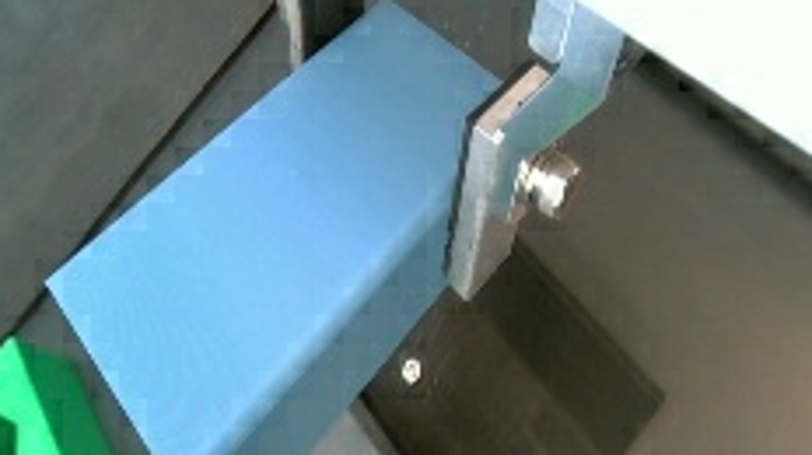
[request] camera to the block at pixel [236, 313] distance pls
Reply in plain English.
[reply] The photo places the block at pixel [236, 313] at a depth of 11.5 cm.
[request] how long is the thing, the block at pixel [236, 313]
Reply in plain English.
[reply] At its longest, the block at pixel [236, 313] measures roughly 10.9 cm.
